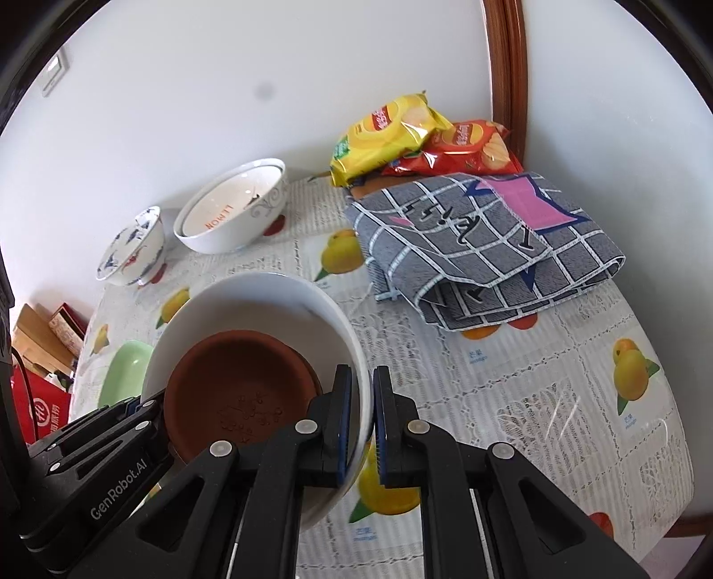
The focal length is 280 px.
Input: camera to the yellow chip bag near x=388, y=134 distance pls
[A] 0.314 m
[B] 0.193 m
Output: [A] 0.314 m
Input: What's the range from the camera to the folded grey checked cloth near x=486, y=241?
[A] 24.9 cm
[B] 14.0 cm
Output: [A] 24.9 cm
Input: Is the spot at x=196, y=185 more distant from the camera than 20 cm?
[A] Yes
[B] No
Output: [A] Yes
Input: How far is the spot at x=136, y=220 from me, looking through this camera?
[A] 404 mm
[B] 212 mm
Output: [A] 404 mm
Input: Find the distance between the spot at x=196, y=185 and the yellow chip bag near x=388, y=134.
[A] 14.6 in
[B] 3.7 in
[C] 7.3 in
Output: [A] 14.6 in
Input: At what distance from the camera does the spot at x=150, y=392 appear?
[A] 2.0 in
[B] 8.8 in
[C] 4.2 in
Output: [C] 4.2 in
